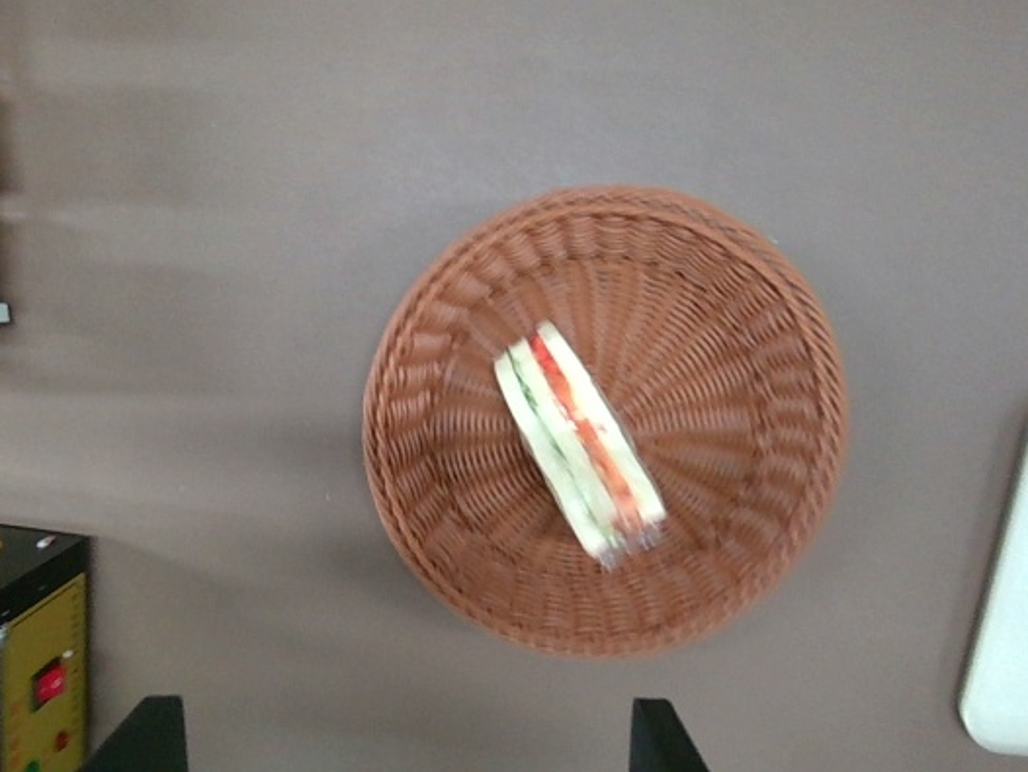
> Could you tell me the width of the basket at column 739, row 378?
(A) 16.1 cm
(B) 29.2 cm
(B)
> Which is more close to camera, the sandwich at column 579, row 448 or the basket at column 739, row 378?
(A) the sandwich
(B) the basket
(A)
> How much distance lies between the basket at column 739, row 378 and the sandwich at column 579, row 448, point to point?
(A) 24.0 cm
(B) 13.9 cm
(B)
